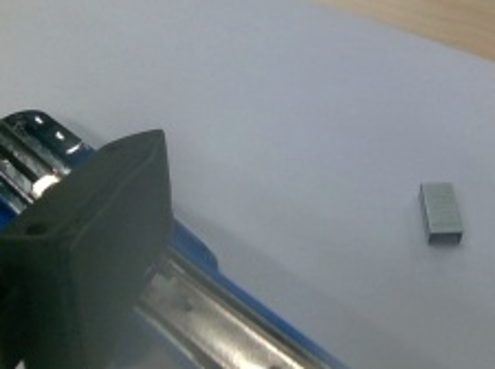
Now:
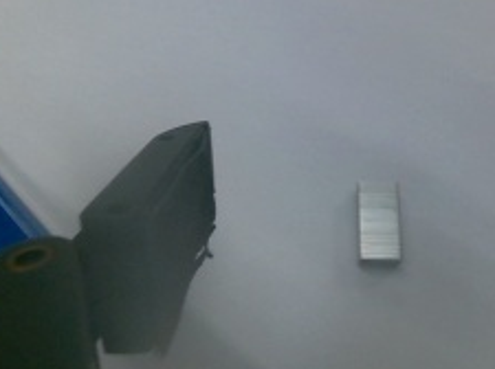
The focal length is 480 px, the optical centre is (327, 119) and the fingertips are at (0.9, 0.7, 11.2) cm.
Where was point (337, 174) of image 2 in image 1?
[396, 177]
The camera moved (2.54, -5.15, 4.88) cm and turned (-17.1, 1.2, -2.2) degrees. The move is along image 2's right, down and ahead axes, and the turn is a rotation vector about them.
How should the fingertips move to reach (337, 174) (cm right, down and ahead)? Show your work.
In image 1: (396, 177)
Lens distortion: small
Without the rotation = (396, 177) rotated by (17.1, -1.2, 2.2) degrees = (387, 35)
Disparity in y = 35 − 174 = -139 px
Pixels from centre = 35 − 119 = -84 px
Depth = (focal length × move down − pixels from centre × move ahead) ÷ disparity = (480 × (-5.15) − (-84) × 4.88) ÷ (-139) = (-2472 − (-409.92)) ÷ (-139) = -2062.08 ÷ (-139) = 14.8 cm
Right of the camera = (x − centre x) × depth ÷ focal length = (337 − 327) × 14.8 ÷ 480 = 0.3 cm
Down from the camera = (y − centre y) × depth ÷ focal length = (174 − 119) × 14.8 ÷ 480 = 1.7 cm
Offset = (right, down, depth) − fingertips = (0.3, 1.7, 14.8) − (0.9, 0.7, 11.2) = (-0.6, 1.0, 3.6) cm
Between the fingers? no
